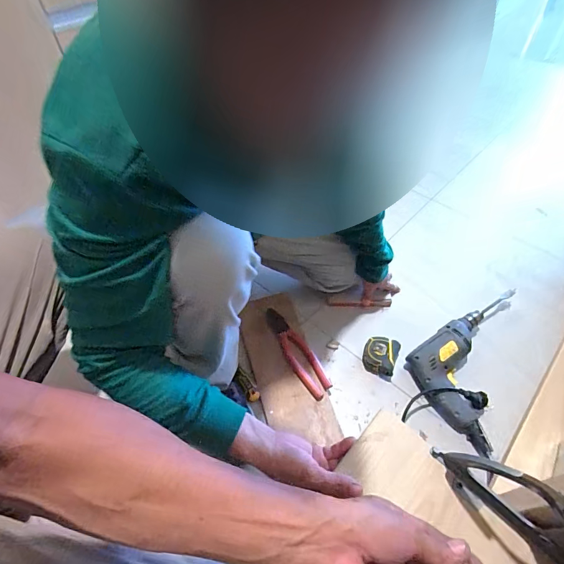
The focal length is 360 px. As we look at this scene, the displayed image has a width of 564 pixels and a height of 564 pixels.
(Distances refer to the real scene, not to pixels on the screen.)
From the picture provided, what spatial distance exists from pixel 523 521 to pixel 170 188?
0.502 metres

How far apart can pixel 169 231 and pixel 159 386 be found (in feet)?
0.621

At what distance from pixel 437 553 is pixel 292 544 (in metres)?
0.145

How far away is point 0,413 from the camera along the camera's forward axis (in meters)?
0.250

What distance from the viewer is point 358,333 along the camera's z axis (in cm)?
86.9

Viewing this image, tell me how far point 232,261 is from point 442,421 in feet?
1.854

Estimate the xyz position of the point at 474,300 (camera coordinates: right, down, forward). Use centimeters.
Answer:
(45.3, 4.5, 84.5)

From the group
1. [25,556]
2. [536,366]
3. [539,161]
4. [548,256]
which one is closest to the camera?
[25,556]

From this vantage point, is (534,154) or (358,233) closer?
(358,233)

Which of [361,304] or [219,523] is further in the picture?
[361,304]

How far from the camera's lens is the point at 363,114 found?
0.422m

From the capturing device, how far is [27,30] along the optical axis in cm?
67.1

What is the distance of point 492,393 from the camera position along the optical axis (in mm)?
741

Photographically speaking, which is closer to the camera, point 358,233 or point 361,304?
point 358,233

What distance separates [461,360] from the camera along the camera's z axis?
29.54 inches

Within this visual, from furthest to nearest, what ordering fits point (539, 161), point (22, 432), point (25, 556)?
1. point (539, 161)
2. point (25, 556)
3. point (22, 432)

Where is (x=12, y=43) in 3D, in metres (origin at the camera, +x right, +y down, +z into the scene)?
(-0.510, -0.451, 0.680)

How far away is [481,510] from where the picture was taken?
1.355ft

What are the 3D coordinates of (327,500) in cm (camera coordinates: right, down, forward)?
(3.8, 18.5, 30.5)

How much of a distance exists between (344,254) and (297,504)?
21.04 inches

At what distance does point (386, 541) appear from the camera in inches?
11.66

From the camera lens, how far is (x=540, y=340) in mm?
826

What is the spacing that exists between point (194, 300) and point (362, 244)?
0.440m
